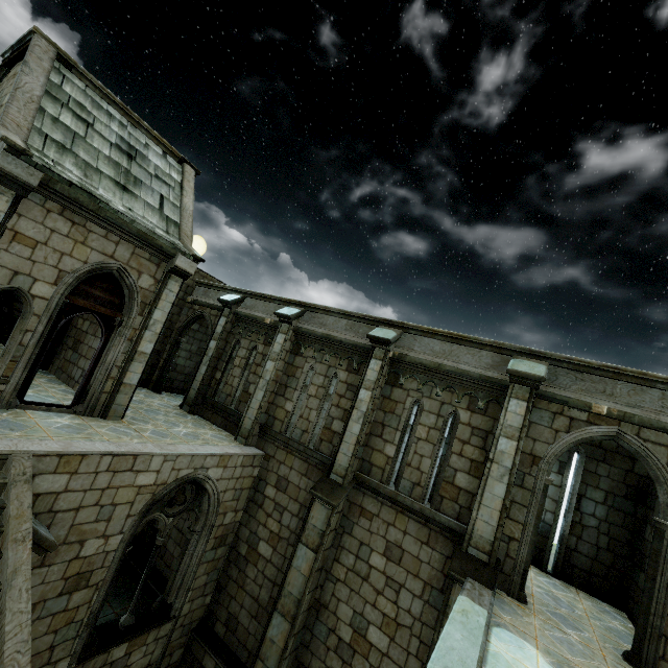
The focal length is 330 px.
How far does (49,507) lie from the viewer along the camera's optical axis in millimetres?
6125

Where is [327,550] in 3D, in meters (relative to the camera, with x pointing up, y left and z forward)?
(-5.74, 0.18, 8.85)

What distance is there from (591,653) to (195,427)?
1075cm

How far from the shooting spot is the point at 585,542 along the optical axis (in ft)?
29.5

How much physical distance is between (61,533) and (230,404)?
6.23 meters

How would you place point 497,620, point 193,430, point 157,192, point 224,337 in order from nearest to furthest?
point 497,620, point 157,192, point 193,430, point 224,337

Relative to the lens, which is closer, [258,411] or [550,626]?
[550,626]

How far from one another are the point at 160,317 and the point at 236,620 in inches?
353

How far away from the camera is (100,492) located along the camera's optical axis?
22.4 ft

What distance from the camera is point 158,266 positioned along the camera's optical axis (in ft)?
29.8

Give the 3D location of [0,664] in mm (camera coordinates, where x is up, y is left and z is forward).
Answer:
(-4026, 4064, 4070)

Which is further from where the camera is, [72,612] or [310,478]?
[310,478]

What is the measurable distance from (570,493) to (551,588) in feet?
8.66

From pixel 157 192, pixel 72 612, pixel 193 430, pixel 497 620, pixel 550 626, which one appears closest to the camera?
pixel 497 620

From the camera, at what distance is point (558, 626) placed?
6316mm

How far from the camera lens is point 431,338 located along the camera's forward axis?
31.0ft

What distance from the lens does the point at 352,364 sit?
10.5 meters

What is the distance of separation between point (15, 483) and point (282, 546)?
269 inches

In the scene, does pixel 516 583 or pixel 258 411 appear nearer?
pixel 516 583

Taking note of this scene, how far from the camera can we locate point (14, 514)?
5.02 meters

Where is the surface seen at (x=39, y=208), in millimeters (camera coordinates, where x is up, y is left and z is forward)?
(2580, 6049, 6852)

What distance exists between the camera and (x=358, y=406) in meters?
9.52

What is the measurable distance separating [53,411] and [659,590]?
12826 mm
